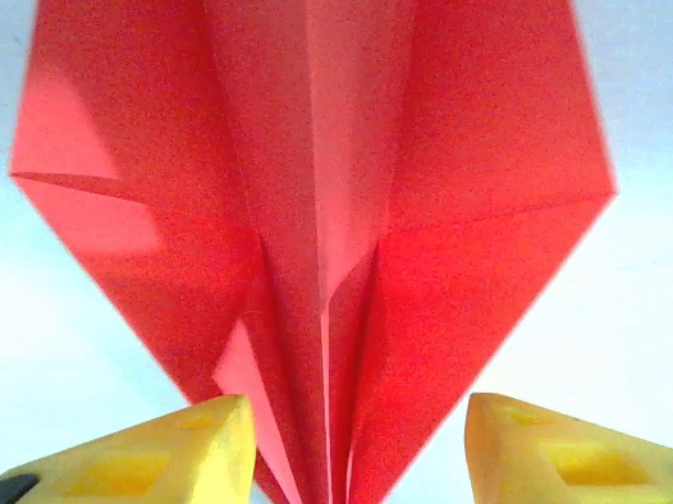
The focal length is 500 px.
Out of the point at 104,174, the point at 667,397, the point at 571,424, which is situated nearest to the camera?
the point at 571,424

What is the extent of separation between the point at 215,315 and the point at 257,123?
42 mm

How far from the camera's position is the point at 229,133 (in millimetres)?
113

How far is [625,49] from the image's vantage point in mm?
121

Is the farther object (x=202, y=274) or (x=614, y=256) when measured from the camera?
(x=614, y=256)

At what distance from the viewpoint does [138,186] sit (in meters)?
0.10

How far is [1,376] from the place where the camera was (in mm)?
139

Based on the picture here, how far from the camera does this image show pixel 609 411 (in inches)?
5.88

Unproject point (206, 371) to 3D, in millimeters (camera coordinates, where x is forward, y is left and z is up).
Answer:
(110, 28, -26)

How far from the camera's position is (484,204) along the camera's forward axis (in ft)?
0.38

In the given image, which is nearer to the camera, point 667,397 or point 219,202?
point 219,202

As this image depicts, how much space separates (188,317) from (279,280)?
0.83 inches

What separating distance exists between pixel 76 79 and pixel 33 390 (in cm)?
9.1

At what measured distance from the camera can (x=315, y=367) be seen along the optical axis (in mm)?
113

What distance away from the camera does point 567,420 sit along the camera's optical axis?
0.08m

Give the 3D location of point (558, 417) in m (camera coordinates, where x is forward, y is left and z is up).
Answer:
(0.078, -0.035, -0.026)

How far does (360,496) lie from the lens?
129 millimetres

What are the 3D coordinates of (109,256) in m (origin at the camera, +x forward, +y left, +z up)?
(0.100, 0.044, -0.001)

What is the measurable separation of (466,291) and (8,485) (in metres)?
0.09

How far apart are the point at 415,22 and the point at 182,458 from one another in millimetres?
99

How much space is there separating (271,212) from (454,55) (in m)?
0.06

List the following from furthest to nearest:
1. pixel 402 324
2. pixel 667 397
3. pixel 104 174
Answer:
1. pixel 667 397
2. pixel 402 324
3. pixel 104 174

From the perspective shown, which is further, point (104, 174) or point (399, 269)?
point (399, 269)
